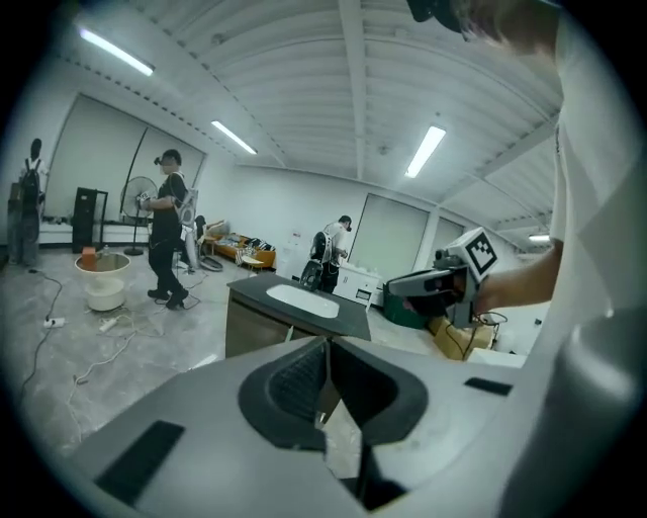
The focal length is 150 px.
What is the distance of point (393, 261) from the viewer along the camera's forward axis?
3.47m

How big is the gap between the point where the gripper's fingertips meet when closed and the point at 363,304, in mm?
3216

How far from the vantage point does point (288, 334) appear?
0.72 meters

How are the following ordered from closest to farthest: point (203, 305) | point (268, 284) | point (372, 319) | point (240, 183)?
point (268, 284) → point (203, 305) → point (372, 319) → point (240, 183)

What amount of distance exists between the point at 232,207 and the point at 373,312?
491.4cm

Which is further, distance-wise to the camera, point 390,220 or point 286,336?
point 390,220

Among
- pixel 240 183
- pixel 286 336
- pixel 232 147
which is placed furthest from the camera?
pixel 240 183

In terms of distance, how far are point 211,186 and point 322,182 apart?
127.38 inches

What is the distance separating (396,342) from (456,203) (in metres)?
3.29

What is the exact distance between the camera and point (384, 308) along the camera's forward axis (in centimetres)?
308.3

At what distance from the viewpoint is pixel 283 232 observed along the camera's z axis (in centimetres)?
387.1

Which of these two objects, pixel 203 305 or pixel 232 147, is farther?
pixel 232 147

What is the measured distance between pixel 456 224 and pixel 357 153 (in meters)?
2.95

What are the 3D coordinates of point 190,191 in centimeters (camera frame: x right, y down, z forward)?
(-140.7, -70.5, 119.0)

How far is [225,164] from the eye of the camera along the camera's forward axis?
367.6cm

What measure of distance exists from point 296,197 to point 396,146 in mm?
2596

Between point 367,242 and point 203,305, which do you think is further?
point 367,242

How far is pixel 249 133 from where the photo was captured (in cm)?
251.1

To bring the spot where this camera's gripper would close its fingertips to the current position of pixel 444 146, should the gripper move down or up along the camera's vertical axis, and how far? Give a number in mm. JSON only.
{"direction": "up", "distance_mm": 1681}

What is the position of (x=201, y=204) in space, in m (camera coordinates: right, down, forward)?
(-3.524, -1.551, 3.466)

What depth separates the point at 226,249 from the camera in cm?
348.7

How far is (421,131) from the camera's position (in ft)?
4.87

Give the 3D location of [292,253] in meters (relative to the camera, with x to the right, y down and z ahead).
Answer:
(-0.772, -0.142, 3.432)

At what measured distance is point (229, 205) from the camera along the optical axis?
4129mm

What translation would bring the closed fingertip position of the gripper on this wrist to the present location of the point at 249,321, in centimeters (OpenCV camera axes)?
(-43.7, 29.0, 65.1)

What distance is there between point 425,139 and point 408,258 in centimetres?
266.1

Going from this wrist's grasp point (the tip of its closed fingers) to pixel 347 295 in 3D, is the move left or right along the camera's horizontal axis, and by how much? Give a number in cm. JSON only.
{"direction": "right", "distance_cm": 43.3}
